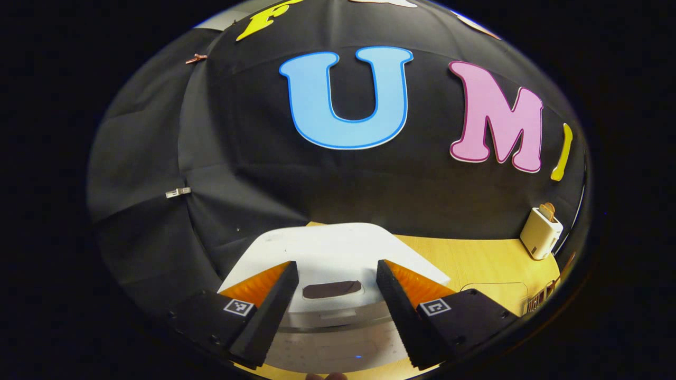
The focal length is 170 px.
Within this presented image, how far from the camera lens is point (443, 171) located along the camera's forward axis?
36.9cm

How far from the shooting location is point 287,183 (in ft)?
1.80

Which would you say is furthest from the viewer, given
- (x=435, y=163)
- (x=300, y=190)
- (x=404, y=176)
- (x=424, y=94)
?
(x=300, y=190)

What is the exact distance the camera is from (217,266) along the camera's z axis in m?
0.55

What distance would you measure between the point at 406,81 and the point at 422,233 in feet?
1.70

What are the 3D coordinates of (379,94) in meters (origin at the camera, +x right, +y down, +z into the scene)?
(0.097, -0.253, 0.312)

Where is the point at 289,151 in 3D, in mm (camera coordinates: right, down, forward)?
(-138, -140, 467)

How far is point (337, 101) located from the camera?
0.35m

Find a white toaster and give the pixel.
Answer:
[540,231]

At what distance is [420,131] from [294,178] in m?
0.39

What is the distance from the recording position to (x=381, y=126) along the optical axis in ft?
1.16

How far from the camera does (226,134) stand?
1.619 feet

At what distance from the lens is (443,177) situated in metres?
0.38

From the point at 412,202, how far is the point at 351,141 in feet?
0.86

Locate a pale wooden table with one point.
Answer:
(486,258)

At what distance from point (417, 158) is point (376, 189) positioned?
0.498 ft

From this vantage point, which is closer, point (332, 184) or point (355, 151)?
point (355, 151)

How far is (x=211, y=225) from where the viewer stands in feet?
1.79

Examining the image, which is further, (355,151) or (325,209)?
(325,209)
